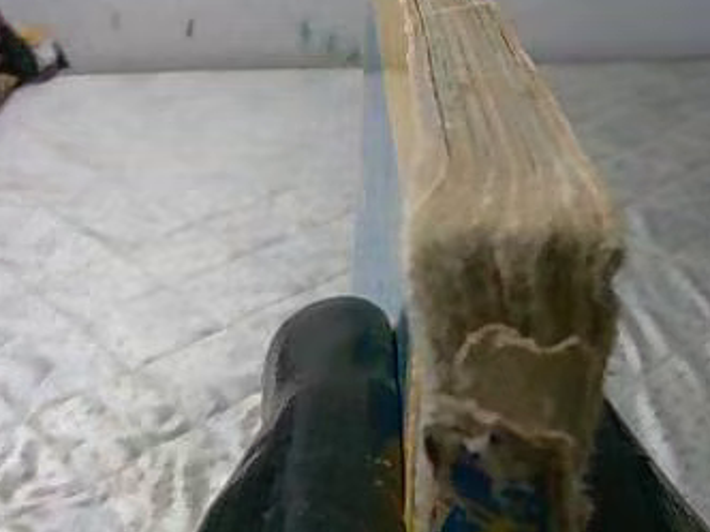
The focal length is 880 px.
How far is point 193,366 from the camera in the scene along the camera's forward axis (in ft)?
2.374

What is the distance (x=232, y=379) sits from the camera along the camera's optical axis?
70.6 cm

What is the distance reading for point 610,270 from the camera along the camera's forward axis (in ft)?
0.197

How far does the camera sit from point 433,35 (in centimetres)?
10.0

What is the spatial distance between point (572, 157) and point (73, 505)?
1.939 feet

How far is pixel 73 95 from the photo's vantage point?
4.377 feet

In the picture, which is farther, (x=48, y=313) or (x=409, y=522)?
(x=48, y=313)

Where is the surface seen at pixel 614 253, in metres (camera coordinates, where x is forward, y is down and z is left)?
(0.060, -0.001, -0.018)

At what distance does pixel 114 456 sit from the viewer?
63.5cm

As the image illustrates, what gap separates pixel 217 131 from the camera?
1.180m

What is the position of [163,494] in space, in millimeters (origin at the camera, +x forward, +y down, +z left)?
(597, 159, 132)

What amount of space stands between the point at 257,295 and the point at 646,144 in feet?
1.815

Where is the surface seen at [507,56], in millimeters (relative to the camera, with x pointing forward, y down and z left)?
(94, -23, -17)

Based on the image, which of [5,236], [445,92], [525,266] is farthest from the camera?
[5,236]

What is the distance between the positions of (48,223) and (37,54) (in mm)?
531

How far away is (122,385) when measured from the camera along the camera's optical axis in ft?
2.315

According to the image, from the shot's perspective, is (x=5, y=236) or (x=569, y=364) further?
(x=5, y=236)

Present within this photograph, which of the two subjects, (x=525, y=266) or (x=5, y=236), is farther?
(x=5, y=236)

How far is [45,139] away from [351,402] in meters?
1.191

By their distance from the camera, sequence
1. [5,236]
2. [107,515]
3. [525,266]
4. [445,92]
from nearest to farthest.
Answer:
[525,266]
[445,92]
[107,515]
[5,236]

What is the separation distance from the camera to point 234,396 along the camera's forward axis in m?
0.687

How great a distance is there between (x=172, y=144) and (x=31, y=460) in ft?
1.936
